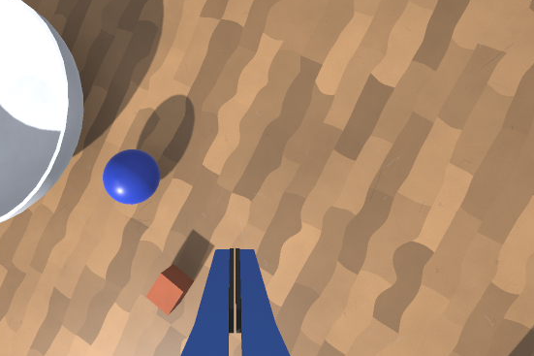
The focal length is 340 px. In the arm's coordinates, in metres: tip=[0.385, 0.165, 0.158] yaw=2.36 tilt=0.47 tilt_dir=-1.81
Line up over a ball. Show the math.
Ball: pixel (131, 177)
Where the gripper would land: (272, 213)
Error right in the image ≈ -0.097 m
Error up in the image ≈ 0.031 m
Image right, in the arm's axes = (cos(yaw), sin(yaw)) = (cos(2.36), sin(2.36)) = (-0.710, 0.704)
Image up, in the arm's axes = (-sin(yaw), cos(yaw)) = (-0.704, -0.710)
Move = error right × image right + error up × image up = -0.097 × (-0.710, 0.704) + 0.031 × (-0.704, -0.710) = (0.047, -0.090) m
New position = tip + move = (0.385, 0.165) + (0.047, -0.090) = (0.432, 0.075) m
Length of the move = √(0.047² + (-0.090)²) = 0.102 m
Lined up to begin with (within 0.02 m)? 0.102 ≥ 0.02, so no
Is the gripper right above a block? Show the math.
Block: pixel (170, 289)
Where the gripper would land: (272, 213)
Error right in the image ≈ -0.074 m
Error up in the image ≈ -0.054 m
Image right, in the arm's axes = (cos(yaw), sin(yaw)) = (cos(2.36), sin(2.36)) = (-0.710, 0.704)
Image up, in the arm's axes = (-sin(yaw), cos(yaw)) = (-0.704, -0.710)
Move = error right × image right + error up × image up = -0.074 × (-0.710, 0.704) + (-0.054) × (-0.704, -0.710) = (0.091, -0.014) m
New position = tip + move = (0.385, 0.165) + (0.091, -0.014) = (0.476, 0.151) m
Length of the move = √(0.091² + (-0.014)²) = 0.092 m
Lined up (within 0.02 m)? 0.092 ≥ 0.02, so no
